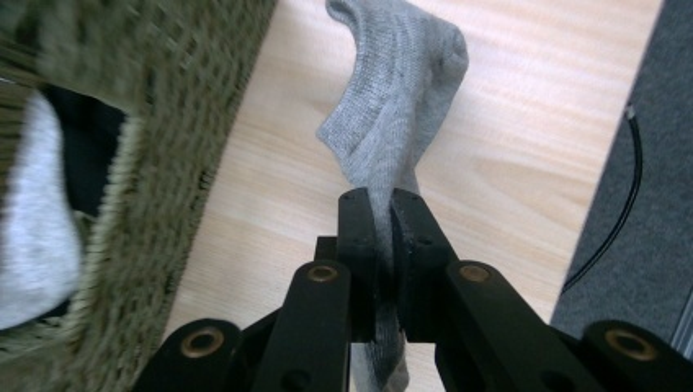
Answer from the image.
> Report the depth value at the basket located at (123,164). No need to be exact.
5 inches
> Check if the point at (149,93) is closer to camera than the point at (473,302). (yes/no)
no
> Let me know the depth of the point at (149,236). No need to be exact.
6 inches
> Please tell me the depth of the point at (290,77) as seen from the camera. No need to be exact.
7 inches
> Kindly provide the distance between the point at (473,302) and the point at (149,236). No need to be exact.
5 inches
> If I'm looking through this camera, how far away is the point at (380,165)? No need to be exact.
5 inches
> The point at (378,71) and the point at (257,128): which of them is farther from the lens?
the point at (257,128)
